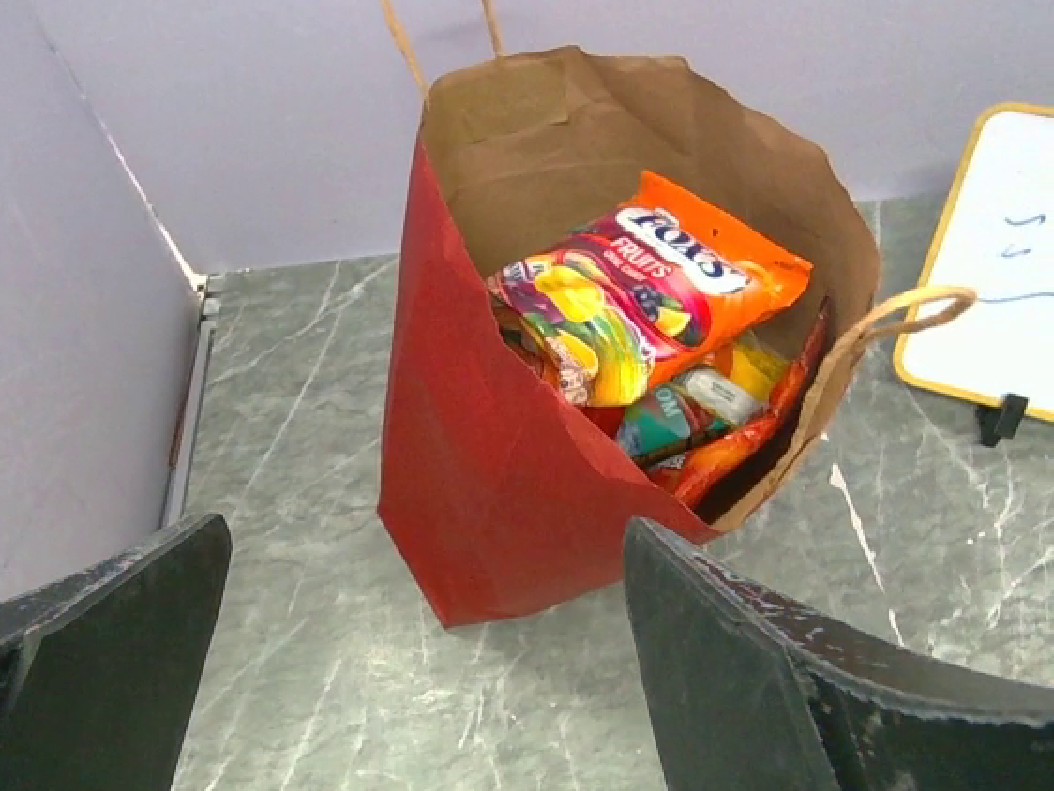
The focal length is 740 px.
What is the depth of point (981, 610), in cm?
47.7
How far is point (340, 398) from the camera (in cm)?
62.6
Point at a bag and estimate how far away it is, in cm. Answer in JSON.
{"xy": [511, 497], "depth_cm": 35.8}
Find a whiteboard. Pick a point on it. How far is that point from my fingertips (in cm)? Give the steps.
Where the fingertips would meet: pixel (458, 538), depth ≈ 14.9 cm
Whiteboard: pixel (993, 242), depth ≈ 52.5 cm
Forward = object depth - fingertip depth = 52.5 - 14.9 = 37.6 cm
Right of the fingertips ≈ 39.0 cm
Down from the fingertips ≈ -16.5 cm
Straight-line distance = sqrt(forward^2 + right^2 + down^2) = sqrt(37.6^2 + 39.0^2 + (-16.5)^2) = 56.6 cm
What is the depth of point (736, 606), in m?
0.098
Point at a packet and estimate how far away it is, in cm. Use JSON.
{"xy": [668, 276], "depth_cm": 39.1}
